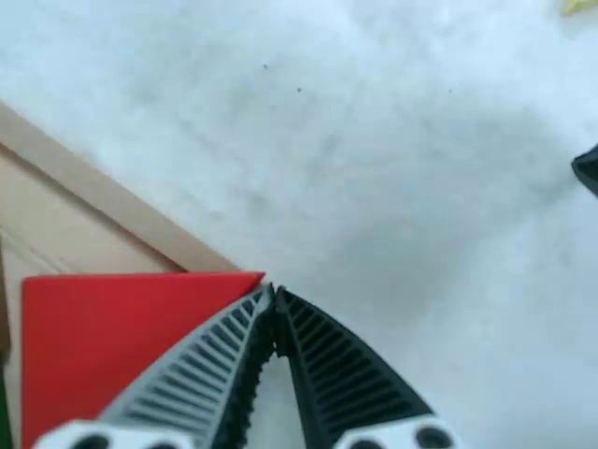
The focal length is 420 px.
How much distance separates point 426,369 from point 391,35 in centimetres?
9.6

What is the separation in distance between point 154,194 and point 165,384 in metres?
0.052

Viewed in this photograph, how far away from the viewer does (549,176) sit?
0.123 meters

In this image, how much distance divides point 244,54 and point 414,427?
9.9cm

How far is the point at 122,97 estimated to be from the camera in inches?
4.68

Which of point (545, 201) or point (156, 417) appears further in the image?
point (545, 201)

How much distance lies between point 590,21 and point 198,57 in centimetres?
11.2

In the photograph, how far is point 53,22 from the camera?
0.118 meters

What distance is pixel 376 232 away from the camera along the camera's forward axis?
4.80 inches

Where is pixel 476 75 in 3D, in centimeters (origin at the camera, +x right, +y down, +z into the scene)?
(5.3, -4.0, 12.0)

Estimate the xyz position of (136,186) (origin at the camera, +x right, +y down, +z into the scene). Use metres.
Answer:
(-0.043, -0.009, 0.120)

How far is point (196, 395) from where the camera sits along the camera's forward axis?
3.51 inches

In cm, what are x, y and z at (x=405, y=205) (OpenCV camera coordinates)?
(3.4, -0.4, 12.2)

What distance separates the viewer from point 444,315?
12.4 cm

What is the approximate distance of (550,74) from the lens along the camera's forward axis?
0.121m

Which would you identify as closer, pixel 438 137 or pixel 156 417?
pixel 156 417

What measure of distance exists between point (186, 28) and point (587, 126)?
117 millimetres

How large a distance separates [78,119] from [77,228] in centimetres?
3.0

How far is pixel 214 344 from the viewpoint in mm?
102

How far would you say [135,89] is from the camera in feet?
0.389
